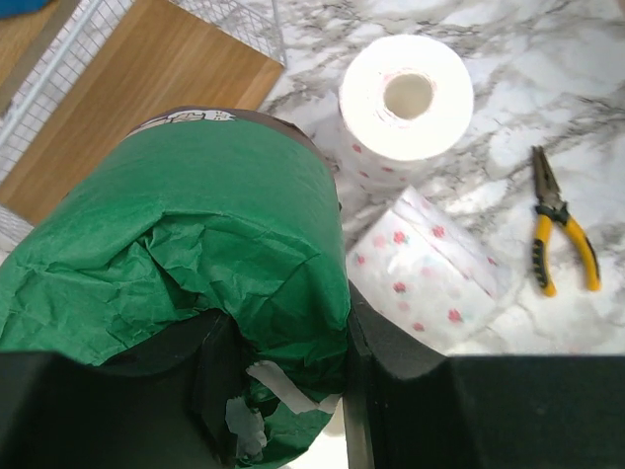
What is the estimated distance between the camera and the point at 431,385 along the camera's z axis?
4.1 centimetres

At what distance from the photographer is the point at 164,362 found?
70 mm

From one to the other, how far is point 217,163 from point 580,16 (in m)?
0.529

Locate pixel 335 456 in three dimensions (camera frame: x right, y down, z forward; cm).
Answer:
(2.3, 22.6, 38.7)

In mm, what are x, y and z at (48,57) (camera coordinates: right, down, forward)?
(-305, -204, 445)

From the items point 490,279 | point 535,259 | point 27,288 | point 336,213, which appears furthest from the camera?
point 535,259

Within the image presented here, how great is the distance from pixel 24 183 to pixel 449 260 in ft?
1.451

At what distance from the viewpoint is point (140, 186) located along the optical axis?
0.103 metres

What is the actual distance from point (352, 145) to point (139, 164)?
0.237m

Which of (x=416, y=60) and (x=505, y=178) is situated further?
(x=505, y=178)

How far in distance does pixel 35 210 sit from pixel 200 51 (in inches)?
9.83

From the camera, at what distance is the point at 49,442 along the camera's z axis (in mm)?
38

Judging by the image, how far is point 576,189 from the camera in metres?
0.421

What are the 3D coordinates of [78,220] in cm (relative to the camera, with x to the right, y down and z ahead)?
(-5.9, -0.3, 9.6)

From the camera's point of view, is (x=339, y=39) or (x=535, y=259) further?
(x=339, y=39)

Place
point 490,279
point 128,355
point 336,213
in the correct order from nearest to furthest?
point 128,355
point 336,213
point 490,279

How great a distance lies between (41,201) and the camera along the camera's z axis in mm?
412

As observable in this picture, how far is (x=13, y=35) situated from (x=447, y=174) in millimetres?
378

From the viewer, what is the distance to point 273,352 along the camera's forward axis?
0.110m

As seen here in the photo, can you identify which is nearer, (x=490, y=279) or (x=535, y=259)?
(x=490, y=279)

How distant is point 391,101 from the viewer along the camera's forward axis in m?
0.318

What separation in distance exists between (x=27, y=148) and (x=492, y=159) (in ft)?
1.684

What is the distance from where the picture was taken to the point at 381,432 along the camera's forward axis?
6.4 cm
